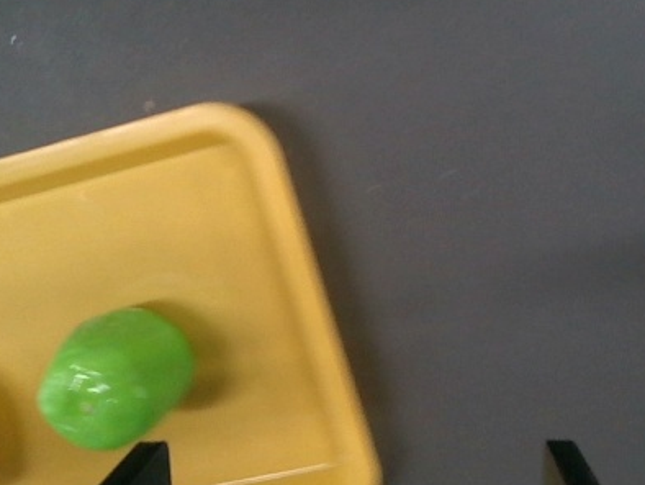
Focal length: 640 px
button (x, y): Not in the image.
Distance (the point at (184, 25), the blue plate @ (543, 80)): No blue plate in view.
